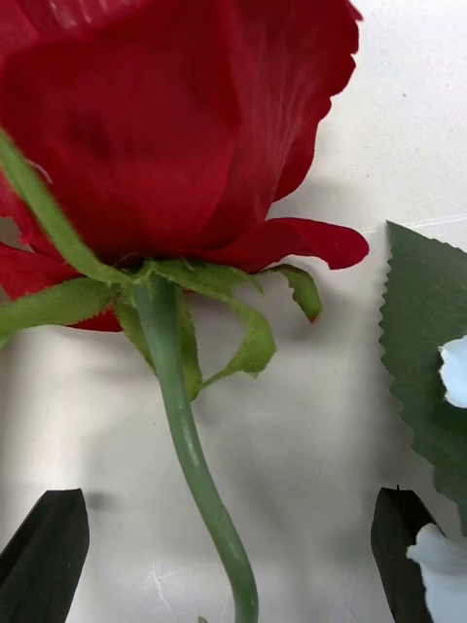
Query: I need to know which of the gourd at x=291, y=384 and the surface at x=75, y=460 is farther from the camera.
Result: I can't see the gourd here.
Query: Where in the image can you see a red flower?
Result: x=164, y=118
